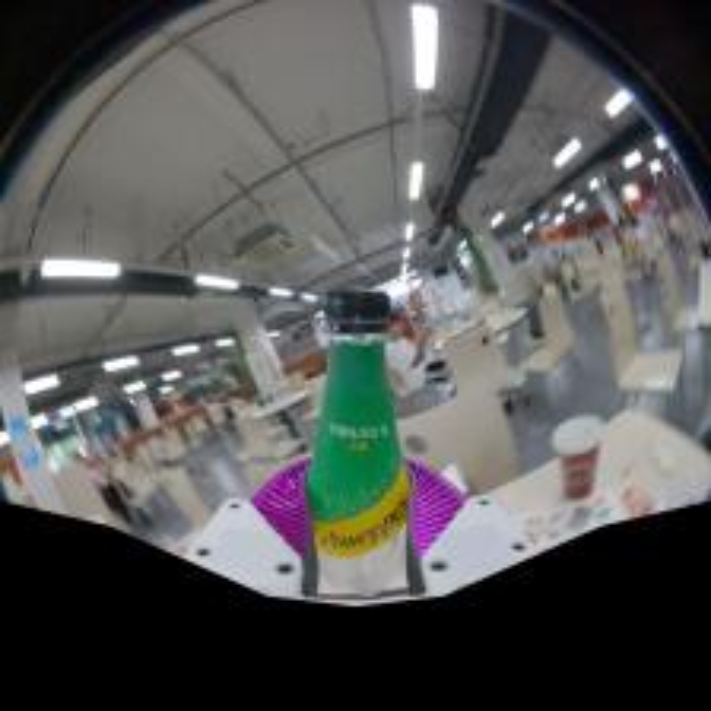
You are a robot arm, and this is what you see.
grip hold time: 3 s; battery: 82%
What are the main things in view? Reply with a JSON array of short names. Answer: ["bottle", "gripper", "cup with lid", "tables", "chairs", "ceiling lights", "people"]
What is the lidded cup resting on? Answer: The lidded cup is on a pale table.
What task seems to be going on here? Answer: The gripper seems to be picking up or holding a bottle.
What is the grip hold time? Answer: The grip hold time is 3 s.
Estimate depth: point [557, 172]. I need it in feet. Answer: Looks like 14.0 feet.
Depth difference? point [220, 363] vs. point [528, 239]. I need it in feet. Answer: I'd say 4.9 feet.
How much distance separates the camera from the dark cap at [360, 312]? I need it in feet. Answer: It's 0.3 feet away.
